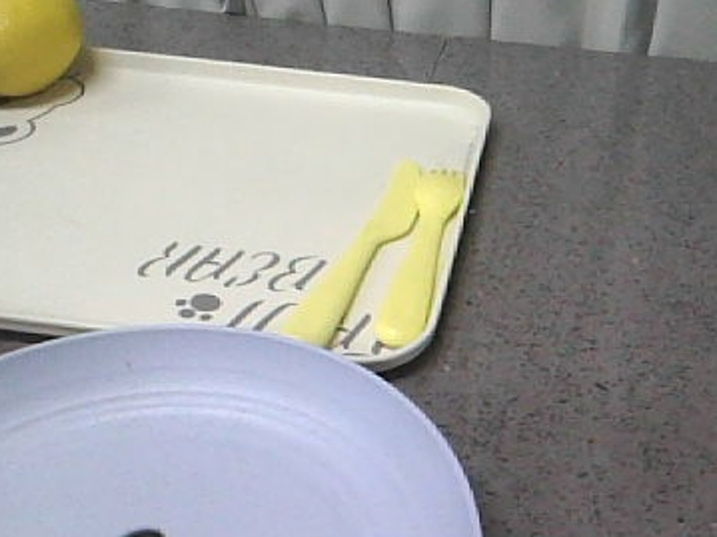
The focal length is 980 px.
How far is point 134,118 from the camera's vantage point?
59.5 centimetres

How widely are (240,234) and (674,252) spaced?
21.6 cm

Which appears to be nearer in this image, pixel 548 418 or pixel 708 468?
pixel 708 468

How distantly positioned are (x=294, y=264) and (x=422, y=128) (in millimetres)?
152

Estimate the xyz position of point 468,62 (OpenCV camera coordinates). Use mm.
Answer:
(74, -138, 669)

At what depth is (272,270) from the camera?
47.0cm

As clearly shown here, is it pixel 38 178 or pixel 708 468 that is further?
pixel 38 178

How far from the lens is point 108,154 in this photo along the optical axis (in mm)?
562

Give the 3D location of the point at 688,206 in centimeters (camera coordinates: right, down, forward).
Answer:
(17.7, -3.4, 51.7)

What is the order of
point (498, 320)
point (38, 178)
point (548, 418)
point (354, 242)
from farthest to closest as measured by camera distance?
point (38, 178) > point (354, 242) > point (498, 320) > point (548, 418)

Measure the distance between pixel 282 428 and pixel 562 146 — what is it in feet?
0.912

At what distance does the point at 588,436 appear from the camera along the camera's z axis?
37.9cm

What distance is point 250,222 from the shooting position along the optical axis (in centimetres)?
50.4

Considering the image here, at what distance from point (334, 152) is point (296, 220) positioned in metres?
0.073

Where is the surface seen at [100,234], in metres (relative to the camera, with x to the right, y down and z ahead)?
(-0.124, -0.016, 0.498)

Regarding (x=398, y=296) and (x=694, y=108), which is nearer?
(x=398, y=296)

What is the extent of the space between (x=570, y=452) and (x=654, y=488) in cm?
3.5

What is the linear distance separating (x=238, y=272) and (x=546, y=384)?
0.511ft

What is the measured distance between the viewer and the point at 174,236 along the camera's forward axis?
1.625ft

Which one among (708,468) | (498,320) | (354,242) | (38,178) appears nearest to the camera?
(708,468)

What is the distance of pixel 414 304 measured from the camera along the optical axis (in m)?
0.437

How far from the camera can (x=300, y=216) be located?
509 millimetres

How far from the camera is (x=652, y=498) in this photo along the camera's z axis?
352mm
